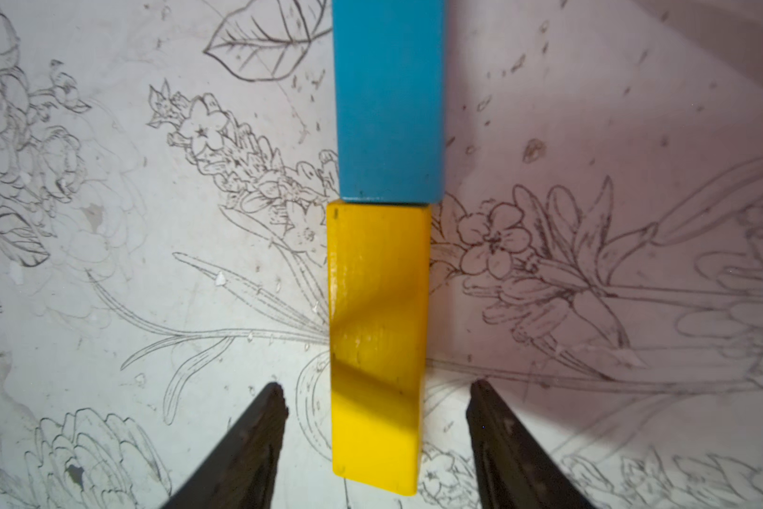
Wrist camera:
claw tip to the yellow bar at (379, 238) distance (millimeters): 46
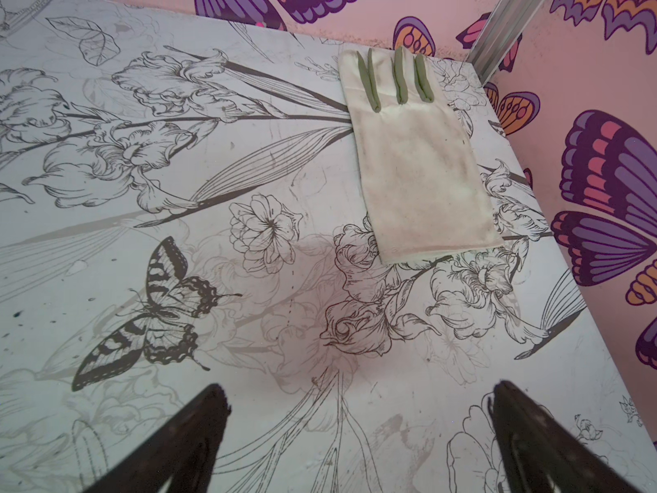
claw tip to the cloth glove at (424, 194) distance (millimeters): 209
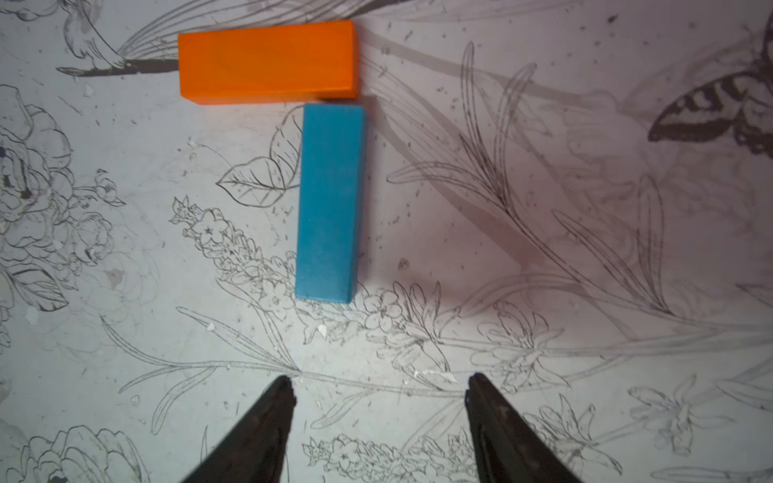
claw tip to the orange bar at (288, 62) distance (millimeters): 139
